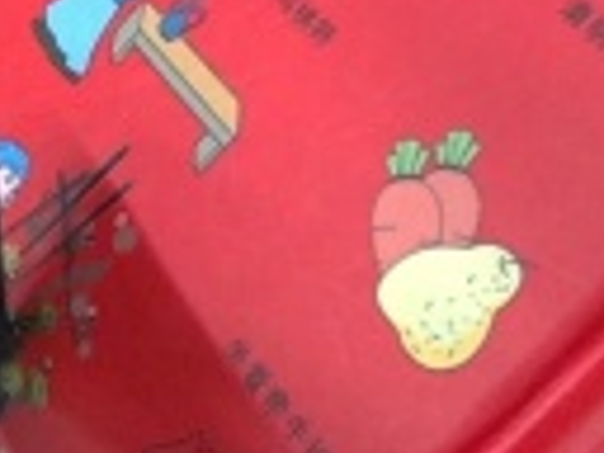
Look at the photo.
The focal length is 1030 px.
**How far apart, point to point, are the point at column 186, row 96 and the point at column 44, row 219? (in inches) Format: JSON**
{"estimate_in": 0.7}

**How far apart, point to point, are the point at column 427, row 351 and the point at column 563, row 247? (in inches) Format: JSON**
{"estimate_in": 0.5}

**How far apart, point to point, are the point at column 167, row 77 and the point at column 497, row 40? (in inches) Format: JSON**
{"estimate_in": 1.3}

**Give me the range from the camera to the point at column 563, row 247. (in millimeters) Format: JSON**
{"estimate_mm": 77}

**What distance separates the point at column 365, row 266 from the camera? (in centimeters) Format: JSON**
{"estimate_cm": 8.3}

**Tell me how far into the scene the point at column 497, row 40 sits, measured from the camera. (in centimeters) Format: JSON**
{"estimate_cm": 8.1}

